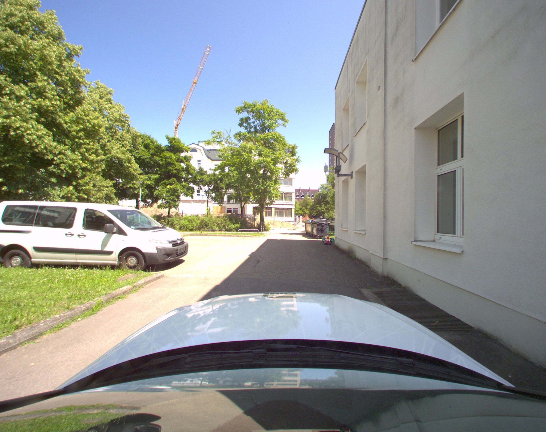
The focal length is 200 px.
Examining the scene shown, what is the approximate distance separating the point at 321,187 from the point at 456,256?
62077mm

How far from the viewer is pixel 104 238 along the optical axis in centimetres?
550

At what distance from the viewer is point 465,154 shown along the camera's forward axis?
289 cm

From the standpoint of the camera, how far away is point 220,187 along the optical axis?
2222 cm

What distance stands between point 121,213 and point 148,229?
2017 mm

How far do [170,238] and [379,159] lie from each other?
20.8 ft

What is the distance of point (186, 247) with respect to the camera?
6763 millimetres

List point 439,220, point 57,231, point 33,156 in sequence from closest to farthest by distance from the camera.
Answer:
1. point 439,220
2. point 57,231
3. point 33,156

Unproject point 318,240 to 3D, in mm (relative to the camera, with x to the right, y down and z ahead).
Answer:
(2824, 1705, 13814)

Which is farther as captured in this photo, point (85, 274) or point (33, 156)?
point (33, 156)

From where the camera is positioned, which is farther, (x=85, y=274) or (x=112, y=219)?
(x=112, y=219)

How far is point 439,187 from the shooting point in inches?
162

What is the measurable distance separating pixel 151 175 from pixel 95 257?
1928 centimetres

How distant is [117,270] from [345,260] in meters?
6.68

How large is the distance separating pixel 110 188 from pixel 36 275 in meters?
12.0

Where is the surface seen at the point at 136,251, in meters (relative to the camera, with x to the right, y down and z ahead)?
(-3.78, 0.98, 5.52)

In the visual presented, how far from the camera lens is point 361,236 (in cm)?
703

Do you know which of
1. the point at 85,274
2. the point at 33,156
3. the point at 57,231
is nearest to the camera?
the point at 85,274

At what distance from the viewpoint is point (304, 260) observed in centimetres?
710

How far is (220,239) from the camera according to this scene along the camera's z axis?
521 inches

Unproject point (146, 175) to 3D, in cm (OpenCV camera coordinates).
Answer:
(-1426, -428, 2239)

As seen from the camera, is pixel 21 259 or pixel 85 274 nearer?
pixel 85 274

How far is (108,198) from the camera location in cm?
1462
